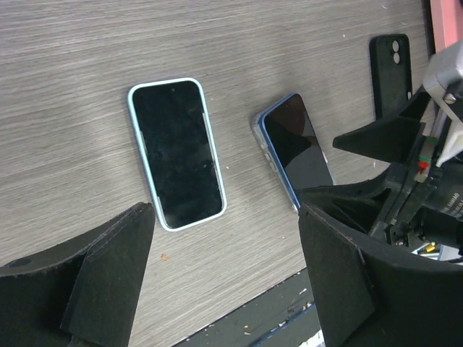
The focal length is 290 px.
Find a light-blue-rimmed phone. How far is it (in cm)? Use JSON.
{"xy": [176, 153], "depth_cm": 29.0}
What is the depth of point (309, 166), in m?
0.366
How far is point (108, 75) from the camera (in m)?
0.265
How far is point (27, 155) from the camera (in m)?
0.243
